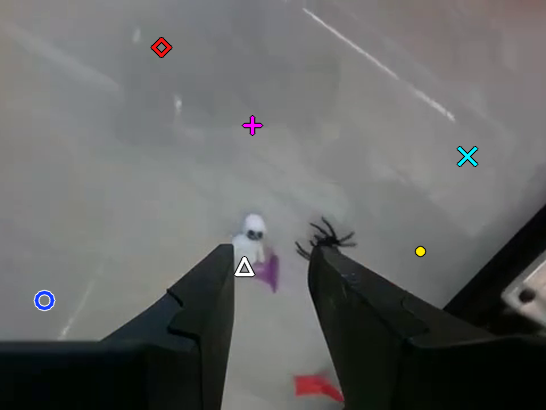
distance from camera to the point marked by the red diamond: 156mm
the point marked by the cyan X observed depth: 196mm
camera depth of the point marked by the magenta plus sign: 176mm
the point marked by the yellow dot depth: 220mm
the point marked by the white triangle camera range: 211mm
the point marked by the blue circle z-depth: 205mm
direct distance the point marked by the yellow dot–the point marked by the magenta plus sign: 123mm
